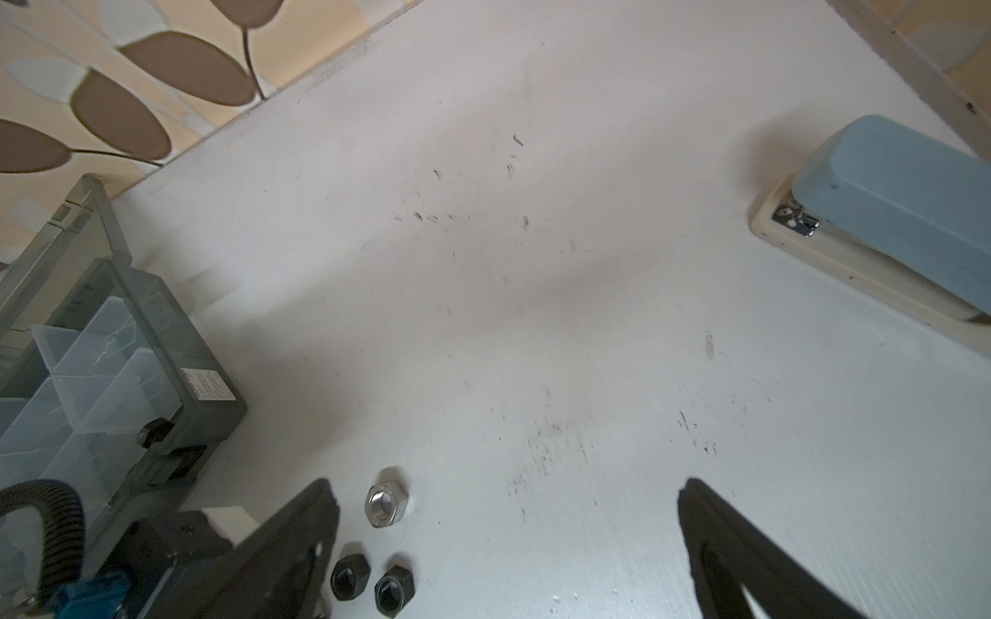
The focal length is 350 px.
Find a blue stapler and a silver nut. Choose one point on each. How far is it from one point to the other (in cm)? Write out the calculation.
Blue stapler: at (882, 209), depth ≈ 14.7 cm
Silver nut: at (387, 499), depth ≈ 23.7 cm
Offset across the image ≈ 29.0 cm
Depth offset = 23.7 − 14.7 = 9.0 cm
Total distance = √(offset across the image² + depth offset²) = √(29.0² + 9.0²) = 30.4 cm
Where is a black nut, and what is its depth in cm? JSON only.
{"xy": [394, 589], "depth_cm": 22.1}
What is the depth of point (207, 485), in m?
0.280
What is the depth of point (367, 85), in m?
0.342
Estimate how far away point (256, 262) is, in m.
0.325
